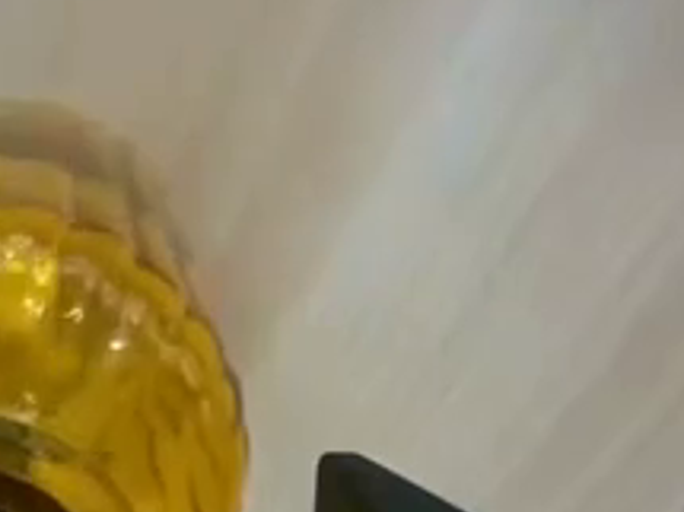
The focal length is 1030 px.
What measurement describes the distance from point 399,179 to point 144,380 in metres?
0.10

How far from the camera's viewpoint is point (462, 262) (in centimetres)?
20.1

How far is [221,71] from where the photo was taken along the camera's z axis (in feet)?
0.62

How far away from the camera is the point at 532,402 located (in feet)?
0.68

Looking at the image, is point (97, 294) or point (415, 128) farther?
point (415, 128)

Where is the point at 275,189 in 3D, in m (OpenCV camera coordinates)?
(-0.013, -0.012, 0.192)

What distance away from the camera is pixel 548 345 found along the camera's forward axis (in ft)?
0.68

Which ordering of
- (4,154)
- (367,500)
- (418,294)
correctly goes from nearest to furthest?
(367,500)
(4,154)
(418,294)

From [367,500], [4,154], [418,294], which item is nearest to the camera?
[367,500]

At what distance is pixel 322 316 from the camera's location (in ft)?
0.64

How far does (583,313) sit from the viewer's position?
0.680 feet

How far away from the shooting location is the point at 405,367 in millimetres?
200

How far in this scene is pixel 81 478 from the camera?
0.10m

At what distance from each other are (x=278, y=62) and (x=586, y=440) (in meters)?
0.09

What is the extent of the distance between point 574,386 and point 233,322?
0.07 m

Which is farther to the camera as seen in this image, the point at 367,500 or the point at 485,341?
the point at 485,341

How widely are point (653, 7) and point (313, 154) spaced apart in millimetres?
66

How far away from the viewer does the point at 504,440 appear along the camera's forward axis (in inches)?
8.09

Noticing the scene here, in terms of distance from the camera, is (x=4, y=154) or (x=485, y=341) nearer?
(x=4, y=154)

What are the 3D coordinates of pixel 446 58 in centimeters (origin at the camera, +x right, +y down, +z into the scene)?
(1.7, -3.5, 19.8)

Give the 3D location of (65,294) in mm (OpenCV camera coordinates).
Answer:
(-29, 4, 104)

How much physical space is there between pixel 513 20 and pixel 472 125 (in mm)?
20

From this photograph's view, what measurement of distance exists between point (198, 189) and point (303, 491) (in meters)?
0.06
